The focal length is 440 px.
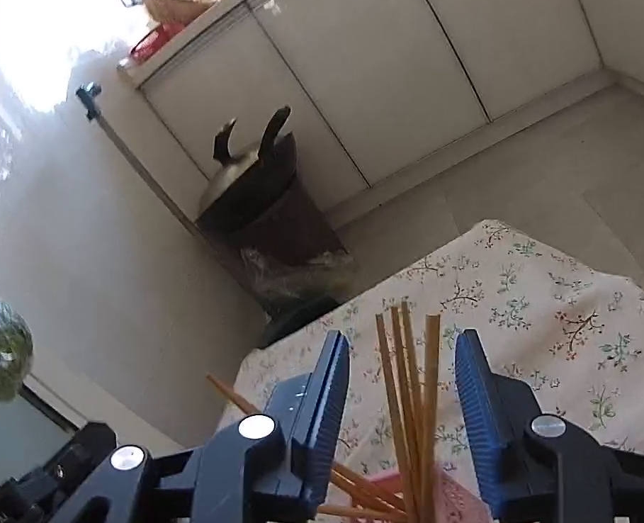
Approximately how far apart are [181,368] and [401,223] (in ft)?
2.317

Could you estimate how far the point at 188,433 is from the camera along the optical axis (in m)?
0.776

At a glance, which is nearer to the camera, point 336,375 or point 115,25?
point 336,375

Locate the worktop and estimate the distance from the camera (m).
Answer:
[607, 356], 0.323 m

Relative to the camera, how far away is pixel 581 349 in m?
0.346

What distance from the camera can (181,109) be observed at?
1155 millimetres

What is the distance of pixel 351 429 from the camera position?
448mm

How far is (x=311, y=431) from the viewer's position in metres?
0.086

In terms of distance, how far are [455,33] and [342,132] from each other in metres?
0.412

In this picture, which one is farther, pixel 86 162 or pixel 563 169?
pixel 563 169

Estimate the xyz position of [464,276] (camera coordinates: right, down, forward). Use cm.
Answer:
(17.0, 1.8, 50.6)

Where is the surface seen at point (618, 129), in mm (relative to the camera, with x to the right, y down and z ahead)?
(751, -340, 894)

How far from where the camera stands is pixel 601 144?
903 millimetres

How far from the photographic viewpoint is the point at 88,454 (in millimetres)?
165

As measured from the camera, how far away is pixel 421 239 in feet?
3.620

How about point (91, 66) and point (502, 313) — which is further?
point (91, 66)

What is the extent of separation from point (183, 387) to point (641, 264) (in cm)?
90.2

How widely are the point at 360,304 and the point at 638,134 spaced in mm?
845
